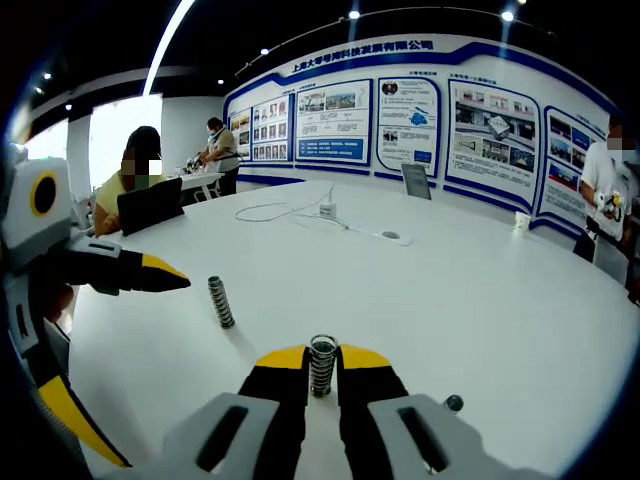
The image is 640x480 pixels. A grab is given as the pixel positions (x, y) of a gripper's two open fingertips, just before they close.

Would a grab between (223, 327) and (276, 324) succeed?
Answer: No

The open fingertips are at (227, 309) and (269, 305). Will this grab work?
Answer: No

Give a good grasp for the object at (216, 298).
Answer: [[199, 305], [243, 305]]

